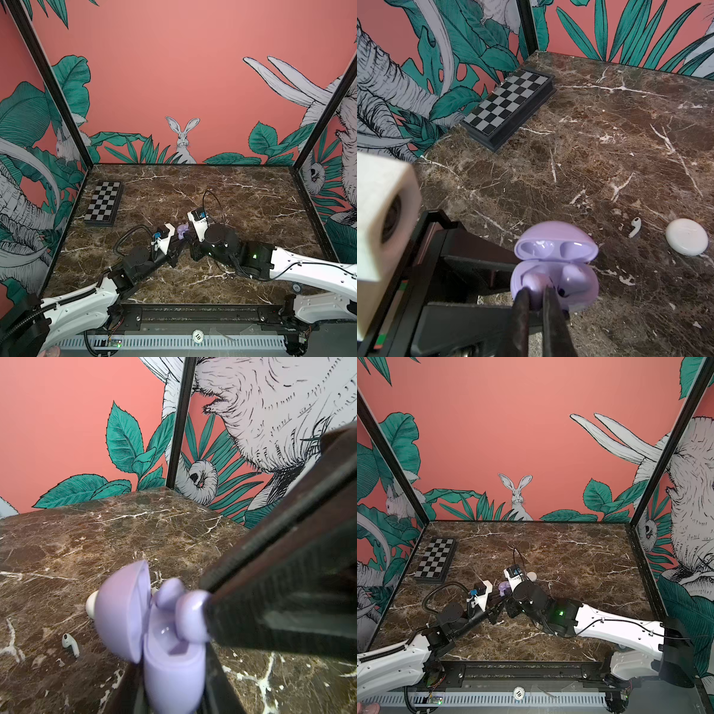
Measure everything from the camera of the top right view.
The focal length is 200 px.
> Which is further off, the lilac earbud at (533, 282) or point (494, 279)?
point (494, 279)
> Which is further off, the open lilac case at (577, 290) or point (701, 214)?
point (701, 214)
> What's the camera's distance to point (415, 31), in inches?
18.8 in
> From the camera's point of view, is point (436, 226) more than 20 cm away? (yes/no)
no
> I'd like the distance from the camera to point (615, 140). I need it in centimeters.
42.5 cm
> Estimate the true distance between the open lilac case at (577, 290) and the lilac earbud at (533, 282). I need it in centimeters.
2.9 cm
